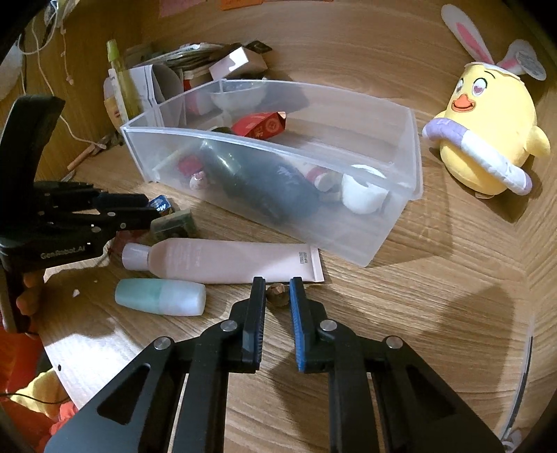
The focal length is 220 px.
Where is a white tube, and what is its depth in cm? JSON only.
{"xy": [177, 258], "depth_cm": 13.7}
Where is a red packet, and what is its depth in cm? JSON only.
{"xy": [261, 126], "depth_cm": 21.6}
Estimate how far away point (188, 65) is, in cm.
24.9
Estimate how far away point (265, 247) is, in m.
0.146
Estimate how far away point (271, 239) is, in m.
0.160
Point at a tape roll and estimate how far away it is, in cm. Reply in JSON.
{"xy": [360, 199], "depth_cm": 10.0}
